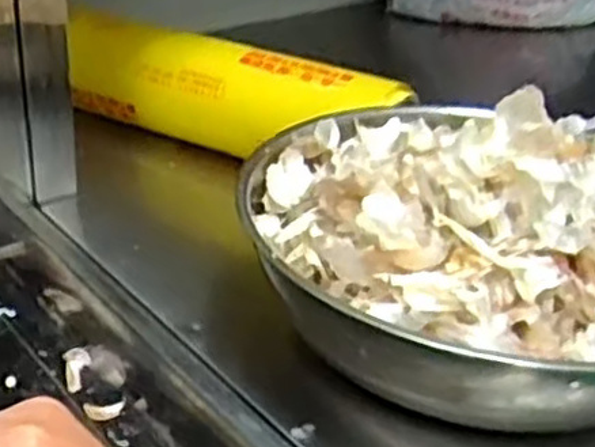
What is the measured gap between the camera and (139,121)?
84.5 cm

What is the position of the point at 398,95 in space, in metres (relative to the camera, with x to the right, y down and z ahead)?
(0.081, -0.104, 0.760)

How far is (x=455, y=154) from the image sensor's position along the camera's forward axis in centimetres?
54.5

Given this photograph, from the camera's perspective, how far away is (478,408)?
499 millimetres

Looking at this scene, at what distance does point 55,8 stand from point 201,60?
0.554 ft

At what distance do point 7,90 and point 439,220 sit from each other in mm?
361

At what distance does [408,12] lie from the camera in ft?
4.214

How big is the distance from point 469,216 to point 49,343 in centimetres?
26.8

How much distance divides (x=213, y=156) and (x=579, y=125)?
32.8 centimetres

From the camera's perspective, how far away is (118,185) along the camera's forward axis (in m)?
0.874

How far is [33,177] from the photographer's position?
2.358ft

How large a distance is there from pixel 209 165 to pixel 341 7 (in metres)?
0.695

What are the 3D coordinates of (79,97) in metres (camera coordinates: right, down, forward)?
(-0.211, -0.122, 0.853)

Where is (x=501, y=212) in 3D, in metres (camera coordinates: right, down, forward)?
(0.114, -0.005, 0.525)

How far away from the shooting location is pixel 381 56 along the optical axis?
58.02 inches

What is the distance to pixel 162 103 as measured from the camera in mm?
823

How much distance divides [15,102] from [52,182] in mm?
76

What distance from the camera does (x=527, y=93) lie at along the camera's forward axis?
21.81 inches
